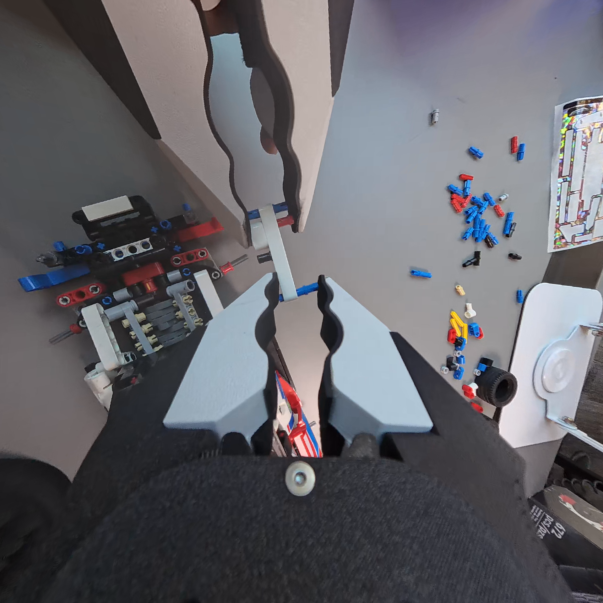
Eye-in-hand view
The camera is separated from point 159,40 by 7.7 cm.
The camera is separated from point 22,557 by 16.7 cm.
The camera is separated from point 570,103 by 27.3 cm.
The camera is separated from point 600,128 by 28.2 cm.
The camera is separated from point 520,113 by 26.8 cm.
